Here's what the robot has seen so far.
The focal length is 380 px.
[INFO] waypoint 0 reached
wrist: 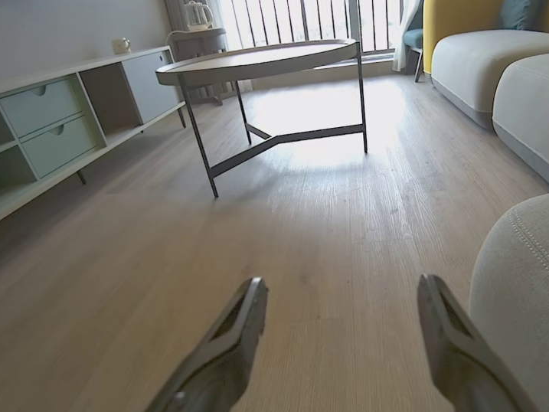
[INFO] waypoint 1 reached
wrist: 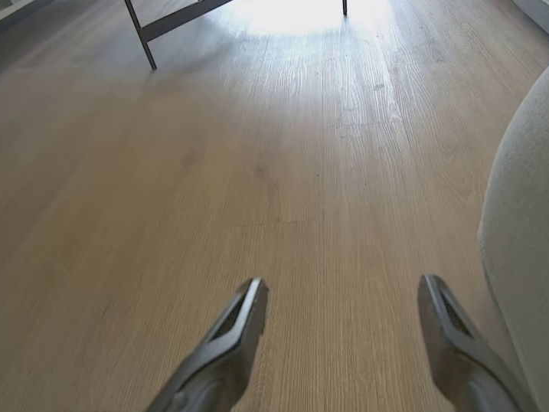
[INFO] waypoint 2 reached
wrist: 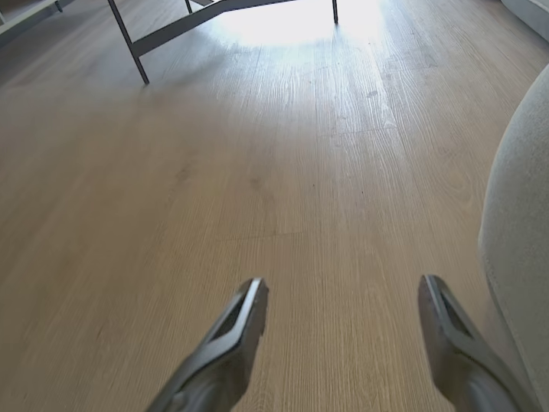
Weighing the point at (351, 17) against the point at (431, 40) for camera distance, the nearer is the point at (431, 40).
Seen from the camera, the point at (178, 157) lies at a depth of 0.87 m.
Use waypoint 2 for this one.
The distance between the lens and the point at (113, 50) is 1.55 m.
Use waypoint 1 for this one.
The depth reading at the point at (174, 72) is 1.20 m.
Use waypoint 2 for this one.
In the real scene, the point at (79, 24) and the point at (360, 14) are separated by 1.38 m, point to point.
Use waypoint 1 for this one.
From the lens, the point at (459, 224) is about 0.55 m away.
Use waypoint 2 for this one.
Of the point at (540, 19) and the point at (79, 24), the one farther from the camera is the point at (79, 24).
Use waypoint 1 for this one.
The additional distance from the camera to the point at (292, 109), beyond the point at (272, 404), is 0.49 m.
